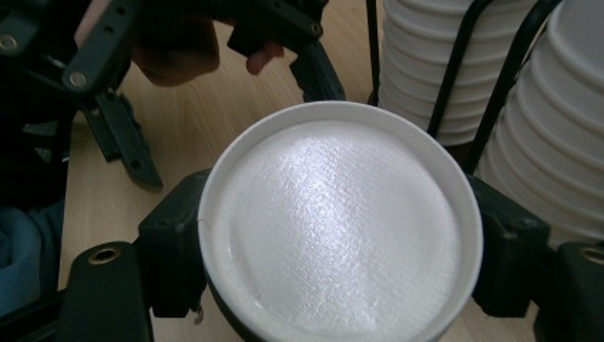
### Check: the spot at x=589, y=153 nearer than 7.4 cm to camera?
no

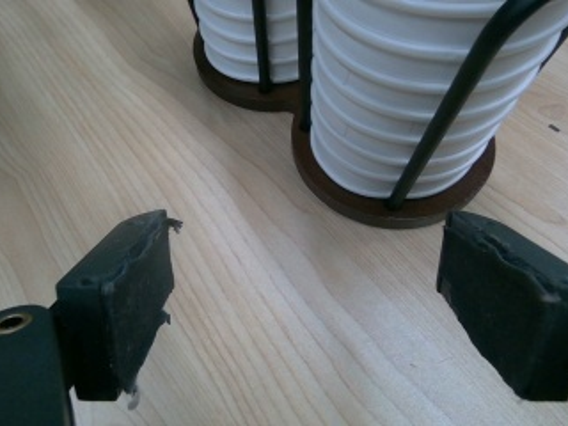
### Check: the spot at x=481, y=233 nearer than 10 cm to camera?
yes

